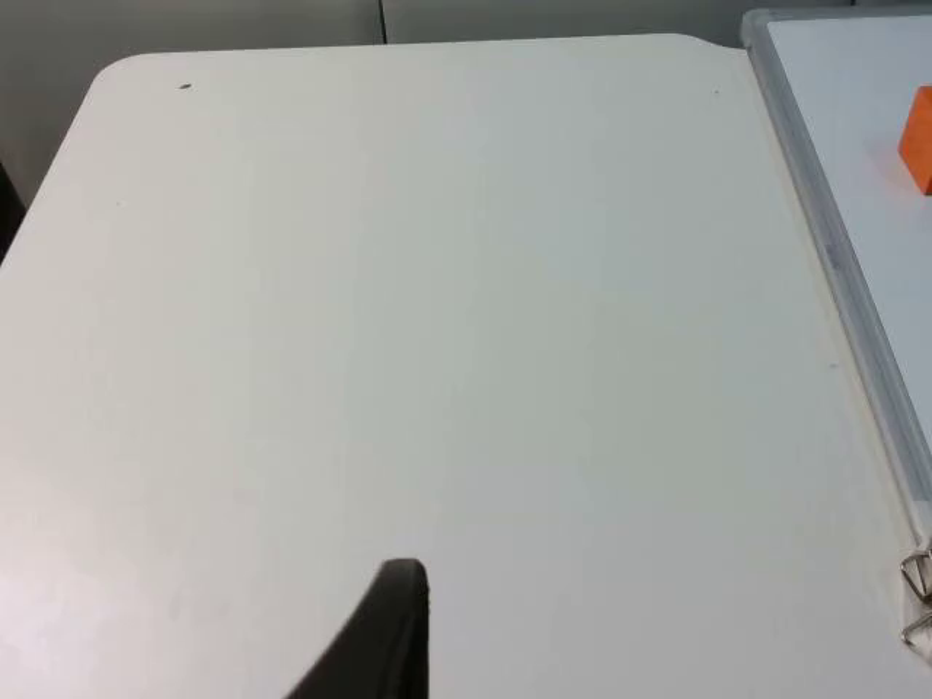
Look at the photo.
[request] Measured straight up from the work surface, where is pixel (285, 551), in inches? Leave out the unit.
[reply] 0.0
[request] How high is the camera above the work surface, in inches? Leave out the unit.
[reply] 15.4
